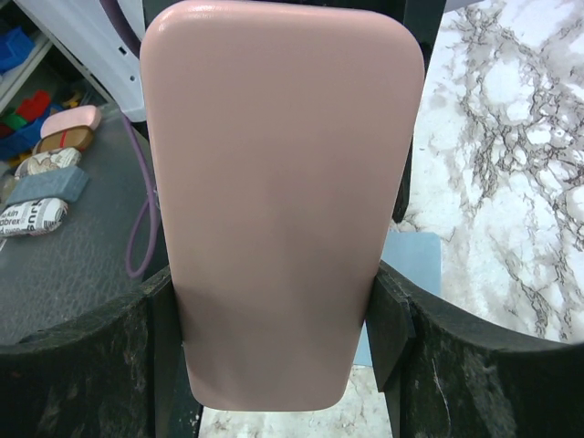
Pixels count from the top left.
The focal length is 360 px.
Input: How far does the case at (278,200) lie from the point of view of this shot? (Unit: cm)
Output: roughly 9.9 cm
Input: How far does pixel (65,98) lie from the point of view of this shot? (Unit: cm)
Output: roughly 249.2 cm
Input: How far does the cloth at (414,260) lie from the point of view of this shot? (Unit: cm)
Output: roughly 35.0 cm
Input: How far does pixel (161,265) lie from the point of view of this shot? (Unit: cm)
Output: roughly 47.4 cm
